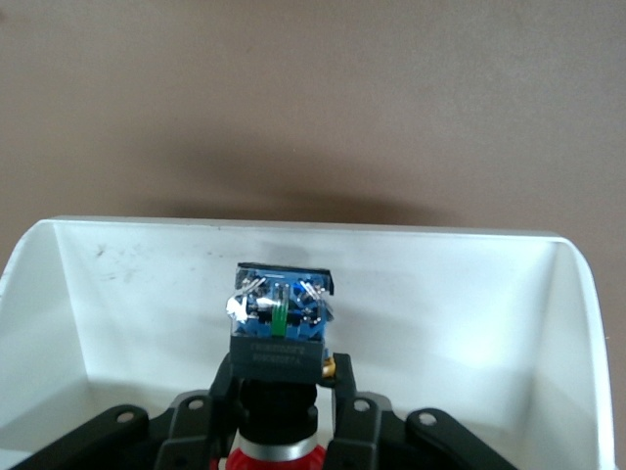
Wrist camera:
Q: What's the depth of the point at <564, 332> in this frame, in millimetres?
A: Its depth is about 156 millimeters.
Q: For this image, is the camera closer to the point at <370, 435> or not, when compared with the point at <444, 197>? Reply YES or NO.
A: YES.
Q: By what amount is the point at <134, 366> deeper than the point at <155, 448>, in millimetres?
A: The point at <134, 366> sits 125 millimeters further back.
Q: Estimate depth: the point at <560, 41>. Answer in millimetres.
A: Around 257 millimeters.
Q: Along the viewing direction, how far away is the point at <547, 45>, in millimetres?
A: The depth is 259 millimeters.
